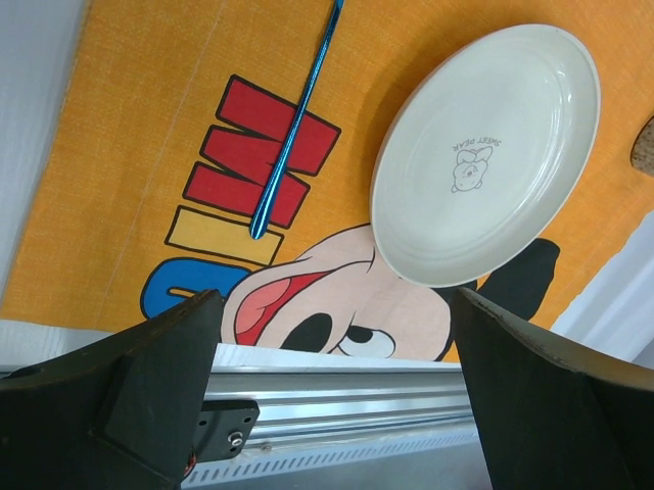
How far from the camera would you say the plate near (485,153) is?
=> 11.9 inches
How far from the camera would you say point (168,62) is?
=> 7.5 inches
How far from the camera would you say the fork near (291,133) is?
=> 9.3 inches
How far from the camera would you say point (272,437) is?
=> 15.6 inches
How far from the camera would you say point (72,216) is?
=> 8.3 inches
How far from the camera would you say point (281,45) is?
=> 8.1 inches
